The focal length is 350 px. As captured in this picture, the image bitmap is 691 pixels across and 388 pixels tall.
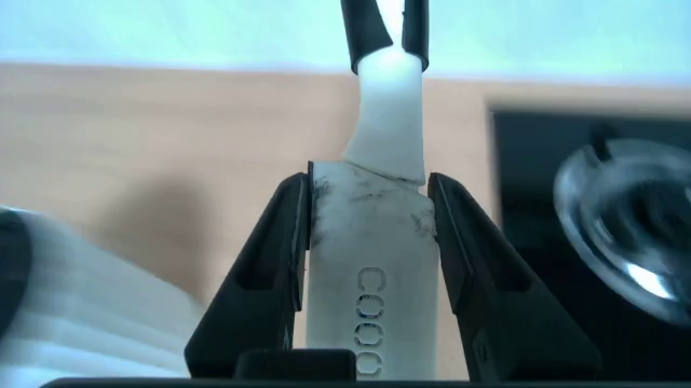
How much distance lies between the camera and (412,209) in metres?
0.124

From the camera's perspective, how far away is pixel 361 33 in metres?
0.140

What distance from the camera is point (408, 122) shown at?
0.134m

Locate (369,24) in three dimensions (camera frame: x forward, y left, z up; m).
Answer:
(0.139, -0.010, 0.067)

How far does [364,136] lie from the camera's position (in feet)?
0.437

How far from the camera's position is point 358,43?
0.463 ft

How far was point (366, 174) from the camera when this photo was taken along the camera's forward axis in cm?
12.8

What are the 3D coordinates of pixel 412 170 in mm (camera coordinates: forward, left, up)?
(129, -25, 8)

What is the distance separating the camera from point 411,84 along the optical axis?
13.7cm

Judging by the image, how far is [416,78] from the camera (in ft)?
0.456

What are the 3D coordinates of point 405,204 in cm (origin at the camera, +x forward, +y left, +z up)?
(12.4, -2.1, -0.4)

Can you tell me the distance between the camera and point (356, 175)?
0.128 m
